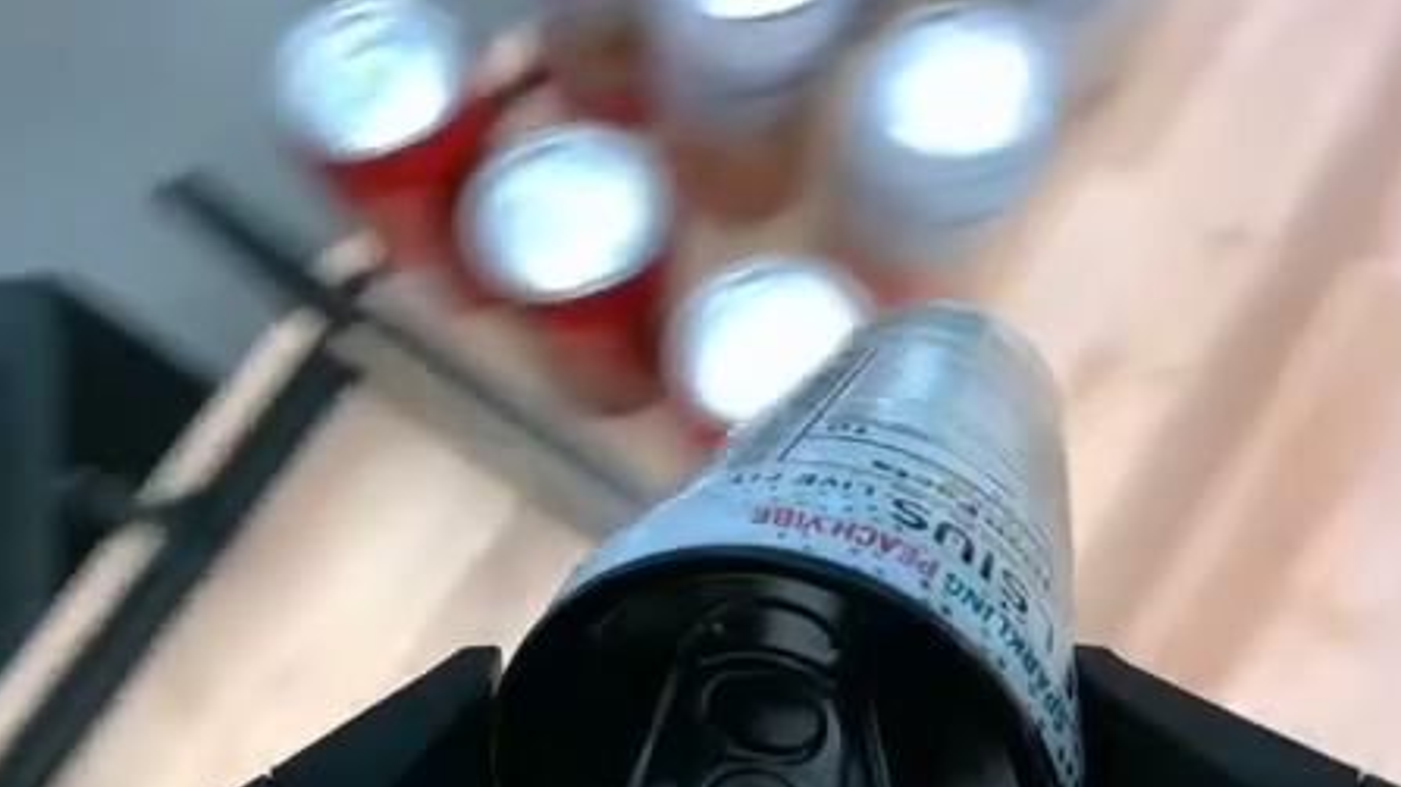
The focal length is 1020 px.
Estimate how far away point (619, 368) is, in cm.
36.3
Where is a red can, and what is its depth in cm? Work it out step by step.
Location: (387, 117)
Edge pixels: (337, 193), (471, 84)
Size in the image = √((471 - 337)² + (193 - 84)²) = 173 px
Real size ≈ 5.6 cm
Distance from the camera = focal length × real size / size in the image = 1020 × 5.6 / 173 = 33.0 cm
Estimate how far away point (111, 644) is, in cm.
43.6
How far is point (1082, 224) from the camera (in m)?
0.48
